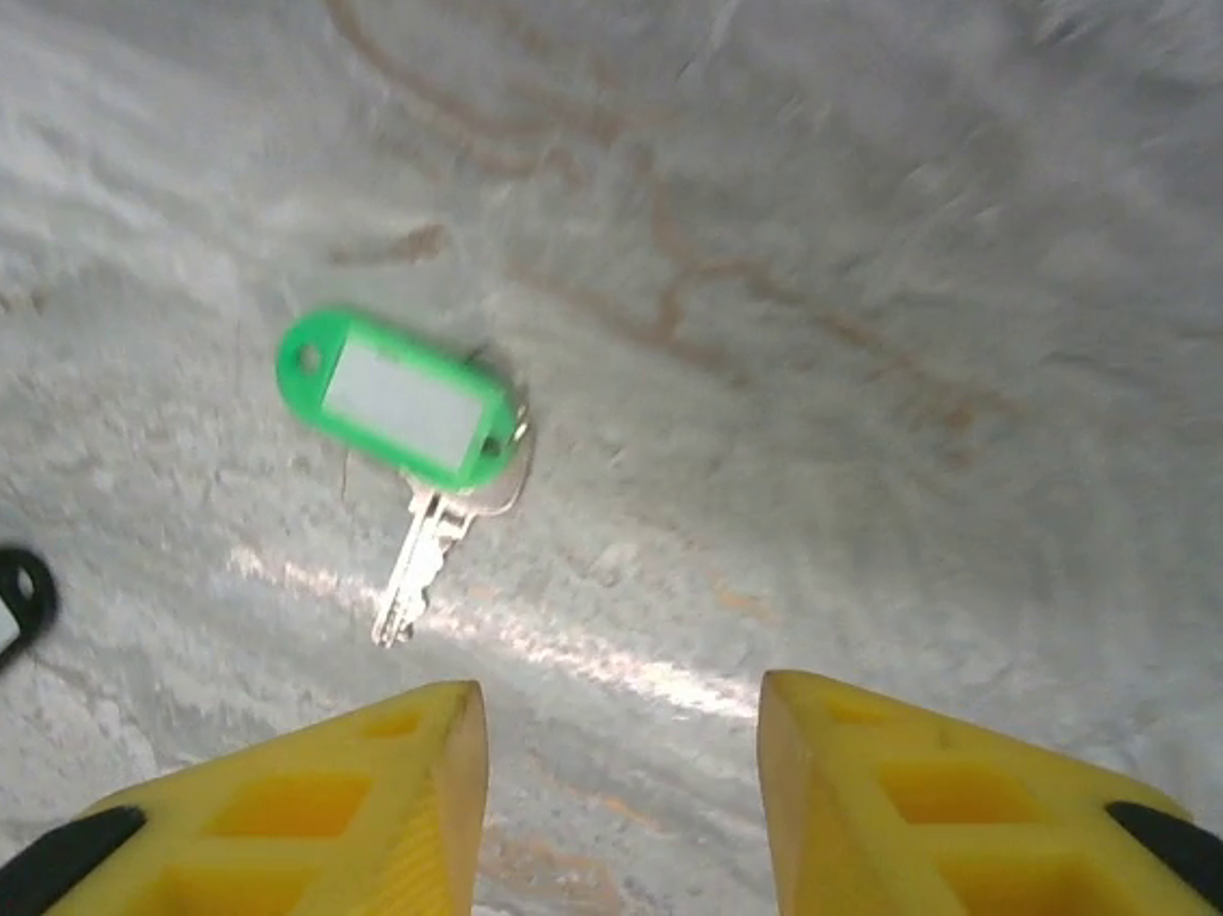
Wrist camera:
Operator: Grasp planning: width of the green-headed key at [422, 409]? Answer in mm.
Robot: 23 millimetres.
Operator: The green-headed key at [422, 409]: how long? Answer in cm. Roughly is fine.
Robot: 5 centimetres.
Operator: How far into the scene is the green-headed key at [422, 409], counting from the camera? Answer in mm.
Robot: 153 millimetres.
